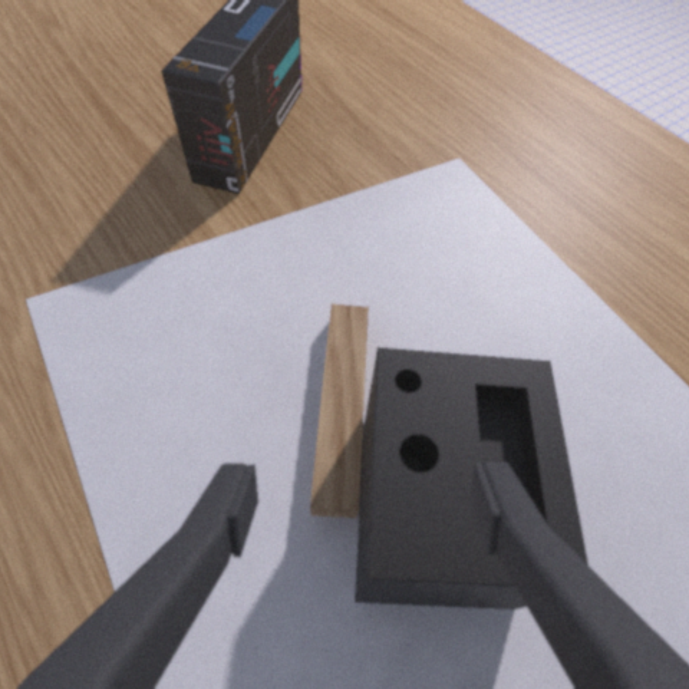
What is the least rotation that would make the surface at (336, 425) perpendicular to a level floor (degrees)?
90
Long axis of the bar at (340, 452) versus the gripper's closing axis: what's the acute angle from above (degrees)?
88
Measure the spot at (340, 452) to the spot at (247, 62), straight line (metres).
0.206
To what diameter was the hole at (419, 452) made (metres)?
0.012
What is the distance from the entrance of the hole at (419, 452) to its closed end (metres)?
0.021
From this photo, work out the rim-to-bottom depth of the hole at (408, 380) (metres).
0.012
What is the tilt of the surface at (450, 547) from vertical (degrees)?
90
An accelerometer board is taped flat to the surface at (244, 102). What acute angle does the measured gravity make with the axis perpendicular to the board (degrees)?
90
